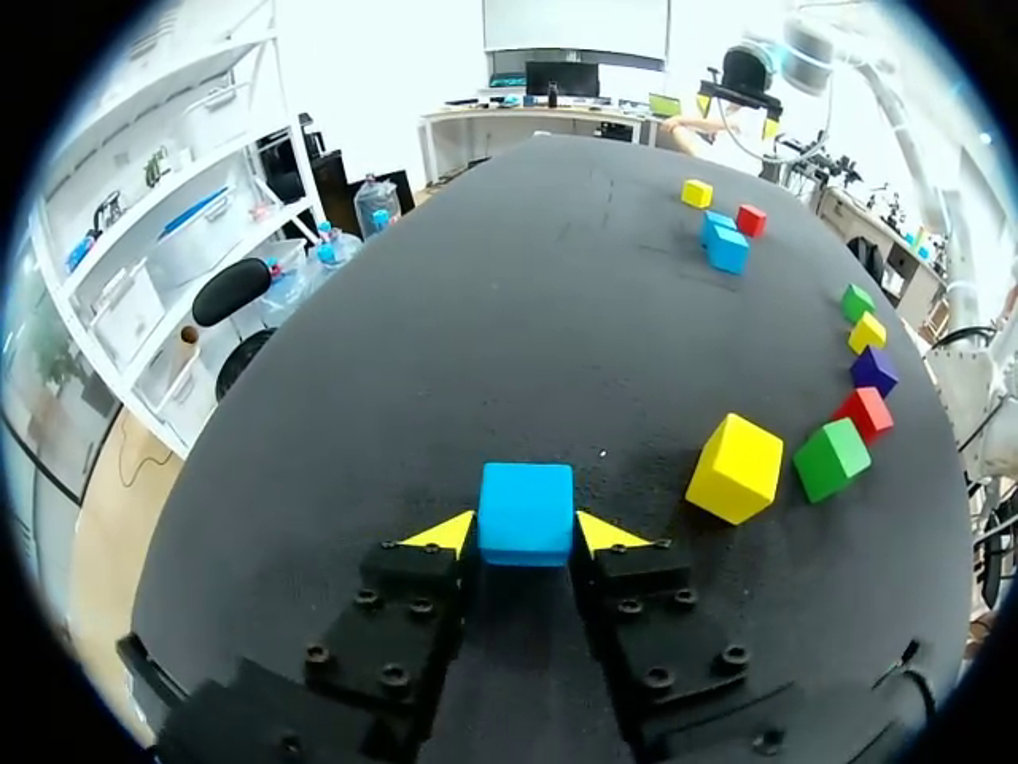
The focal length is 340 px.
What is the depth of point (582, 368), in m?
0.18
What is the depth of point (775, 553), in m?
0.11
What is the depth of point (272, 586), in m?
0.10
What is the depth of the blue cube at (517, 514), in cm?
11.0
